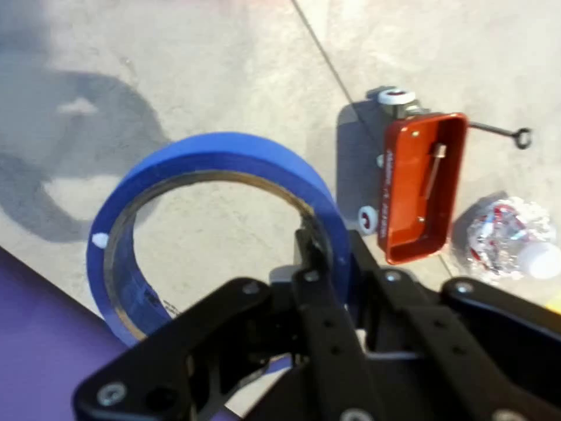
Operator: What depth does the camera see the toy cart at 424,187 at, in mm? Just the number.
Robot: 301
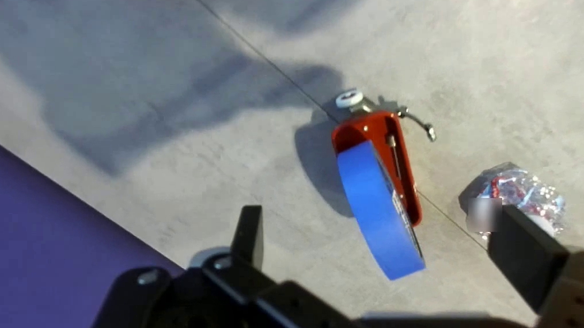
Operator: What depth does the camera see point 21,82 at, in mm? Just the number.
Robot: 361
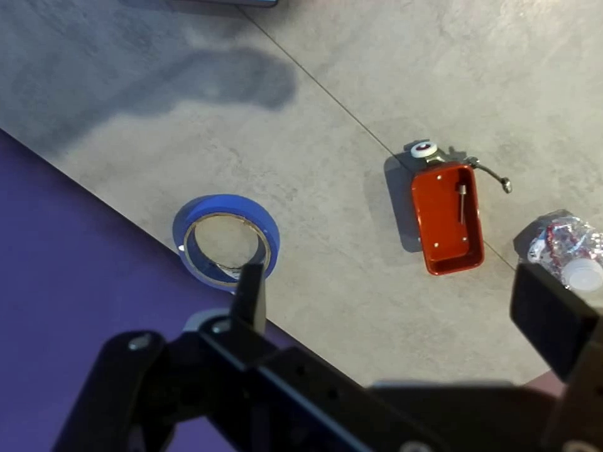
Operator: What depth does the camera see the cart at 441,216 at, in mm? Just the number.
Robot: 398
